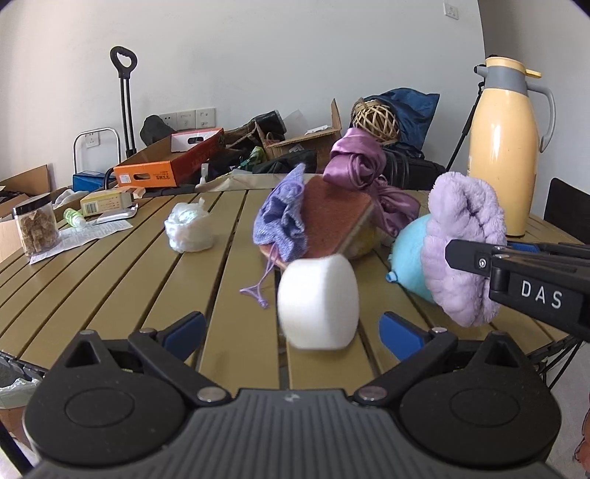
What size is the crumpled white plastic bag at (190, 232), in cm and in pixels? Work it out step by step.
Actual span ≈ 6.2 cm
Edges: (183, 202), (195, 252)
Apparent span = √((195 - 183)² + (252 - 202)²) = 51 px
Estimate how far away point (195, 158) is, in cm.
73.0
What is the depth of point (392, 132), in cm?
96.6
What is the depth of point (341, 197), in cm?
26.0
